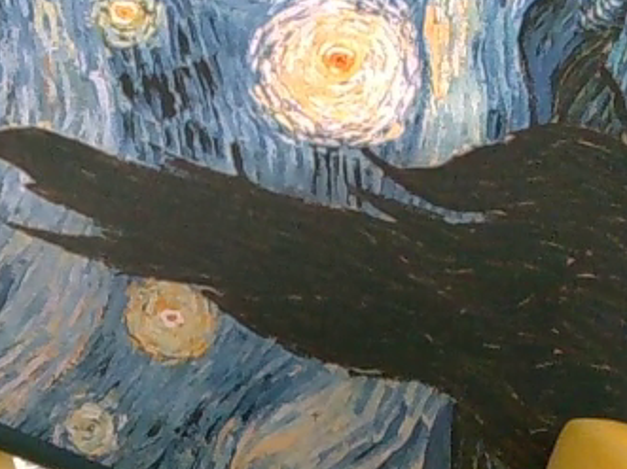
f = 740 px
Along the camera's viewing axis, the point at column 118, row 55 is 12 cm out.
The distance between the lens and the point at column 226, row 120 is 12 cm.
The depth at the point at column 512, row 243 is 12 cm.
In terms of distance to the camera, between the point at column 86, row 369 and the point at column 305, row 44 the larger belongs to the point at column 305, row 44.
Measured in 3D, the distance from the point at column 305, row 44 to the point at column 512, row 243 is 5 cm.
The point at column 446, row 269 and the point at column 118, row 55 are 6 cm apart.
